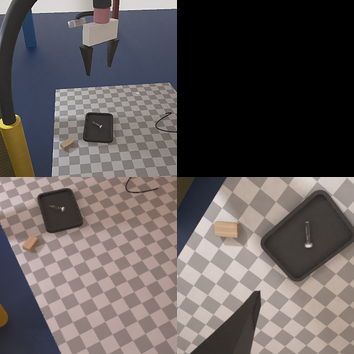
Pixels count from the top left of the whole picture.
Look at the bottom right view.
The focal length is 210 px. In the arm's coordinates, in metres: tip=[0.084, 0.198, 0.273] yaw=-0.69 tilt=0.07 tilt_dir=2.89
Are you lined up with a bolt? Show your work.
Bolt: pixel (308, 236)
Going straight down, the gripper lands at: (313, 230)
Offset right in the image ≈ -0.010 m
Offset up in the image ≈ -0.010 m
Image right, in the arm's axes = (cos(yaw), sin(yaw)) = (cos(-0.69), sin(-0.69)) = (0.771, -0.637)
Image up, in the arm's axes = (-sin(yaw), cos(yaw)) = (0.637, 0.771)
Move = offset right × image right + offset up × image up = -0.010 × (0.771, -0.637) + (-0.010) × (0.637, 0.771) = (-0.014, -0.001) m
New position = tip + move = (0.084, 0.198) + (-0.014, -0.001) = (0.070, 0.197) m
Length of the move = √((-0.014)² + (-0.001)²) = 0.014 m
Lined up (within 0.02 m)? 0.014 < 0.02, so yes
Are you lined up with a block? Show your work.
Block: pixel (227, 229)
Going straight down, the gripper lands at: (313, 230)
Offset right in the image ≈ -0.163 m
Offset up in the image ≈ 0.001 m
Image right, in the arm's axes = (cos(yaw), sin(yaw)) = (cos(-0.69), sin(-0.69)) = (0.771, -0.637)
Image up, in the arm's axes = (-sin(yaw), cos(yaw)) = (0.637, 0.771)
Move = offset right × image right + offset up × image up = -0.163 × (0.771, -0.637) + 0.001 × (0.637, 0.771) = (-0.125, 0.105) m
New position = tip + move = (0.084, 0.198) + (-0.125, 0.105) = (-0.041, 0.303) m
Length of the move = √((-0.125)² + 0.105²) = 0.163 m
Lined up (within 0.02 m)? 0.163 ≥ 0.02, so no
